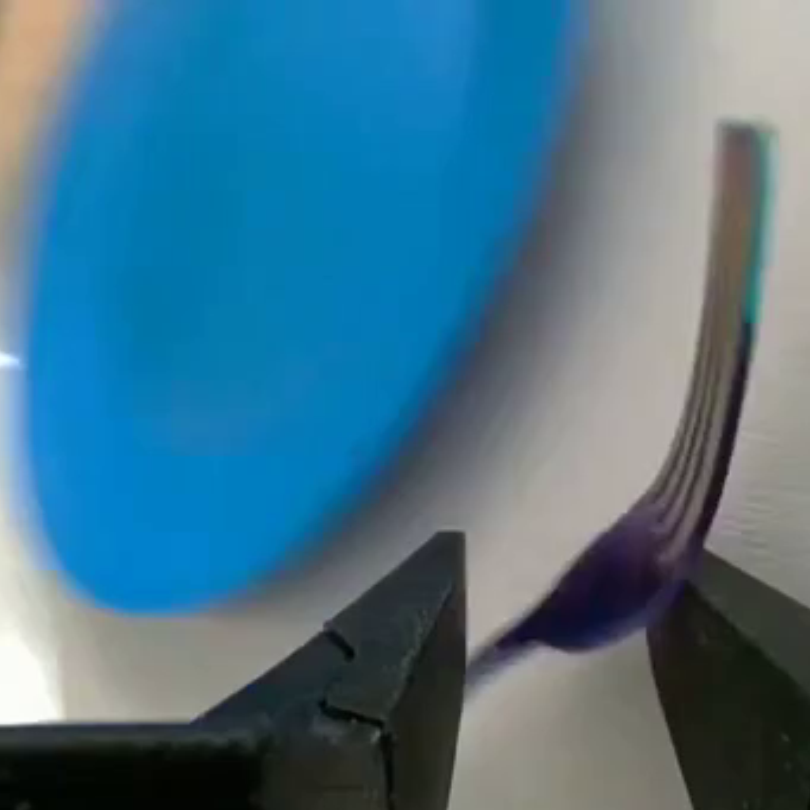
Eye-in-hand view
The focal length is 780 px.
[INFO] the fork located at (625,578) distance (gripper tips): 9 mm
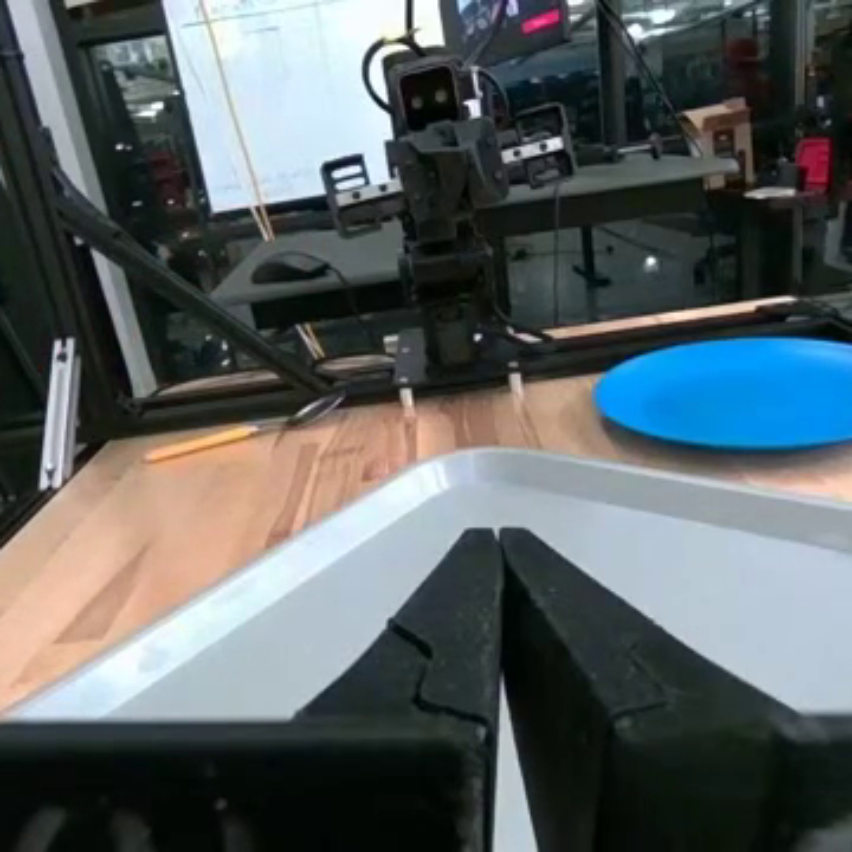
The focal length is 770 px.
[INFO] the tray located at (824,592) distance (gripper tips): 333 mm
